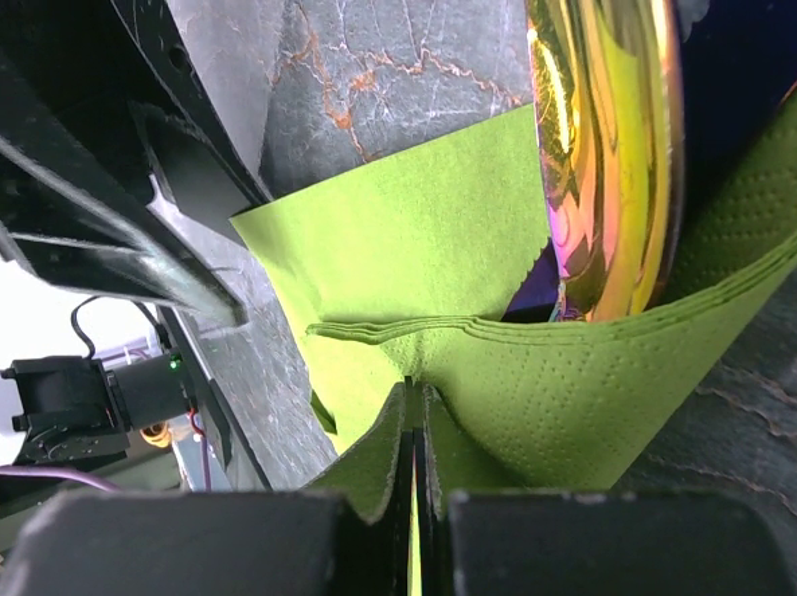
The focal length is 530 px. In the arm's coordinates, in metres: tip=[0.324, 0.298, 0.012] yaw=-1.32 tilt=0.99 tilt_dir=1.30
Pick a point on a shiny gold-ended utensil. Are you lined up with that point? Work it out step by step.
Shiny gold-ended utensil: at (604, 54)
Spot straight below the gripper: (432, 390)
Gap right in the image ≈ 0.057 m
Gap up in the image ≈ 0.085 m
Image right, in the arm's axes = (cos(yaw), sin(yaw)) = (cos(-1.32), sin(-1.32)) = (0.248, -0.969)
Image up, in the arm's axes = (-sin(yaw), cos(yaw)) = (0.969, 0.248)
Move = gap right × image right + gap up × image up = 0.057 × (0.248, -0.969) + 0.085 × (0.969, 0.248) = (0.097, -0.034) m
Goal = tip + move = (0.324, 0.298) + (0.097, -0.034) = (0.421, 0.264) m
Length of the move = √(0.097² + (-0.034)²) = 0.103 m
Lined up (within 0.02 m)? 0.103 ≥ 0.02, so no
